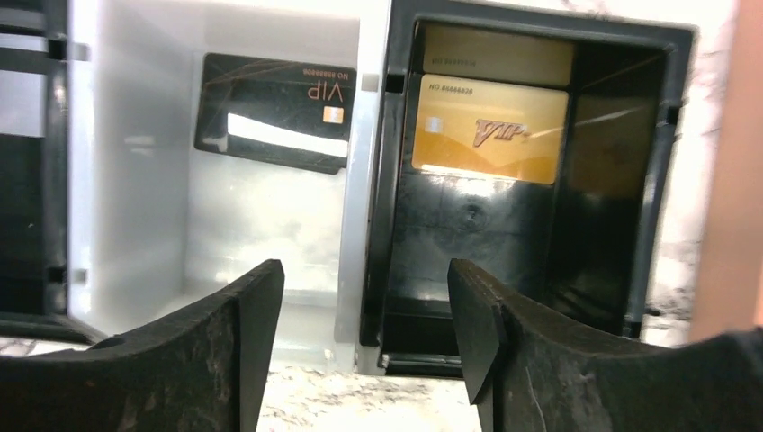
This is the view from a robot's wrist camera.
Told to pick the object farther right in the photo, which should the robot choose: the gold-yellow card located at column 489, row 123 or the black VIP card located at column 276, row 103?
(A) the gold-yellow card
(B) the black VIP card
(A) the gold-yellow card
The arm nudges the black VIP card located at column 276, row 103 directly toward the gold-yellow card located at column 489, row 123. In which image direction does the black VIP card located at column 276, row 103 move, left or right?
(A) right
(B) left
(A) right
